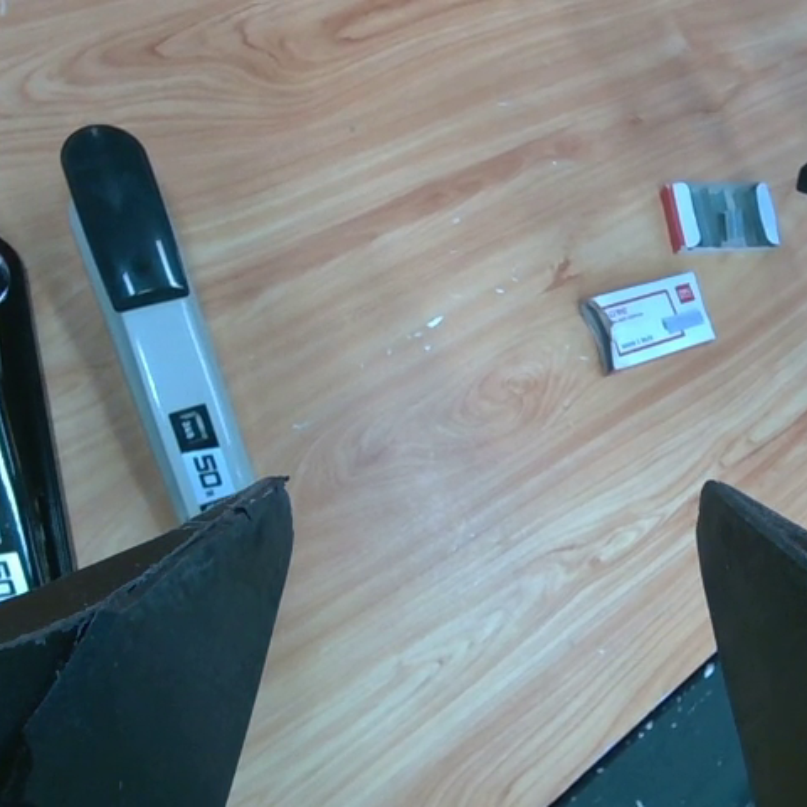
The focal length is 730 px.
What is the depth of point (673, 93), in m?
0.425
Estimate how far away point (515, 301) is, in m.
0.359
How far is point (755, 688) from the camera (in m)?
0.114
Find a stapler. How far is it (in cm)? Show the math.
Location: (157, 345)
Edge pixels: (109, 333), (197, 302)
Size in the image = sqrt((197 - 109)**2 + (333 - 302)**2) = 93 px
Actual size ~ 3.2 cm
Distance = focal length * actual size / size in the image = 730 * 3.2 / 93 = 25.1 cm
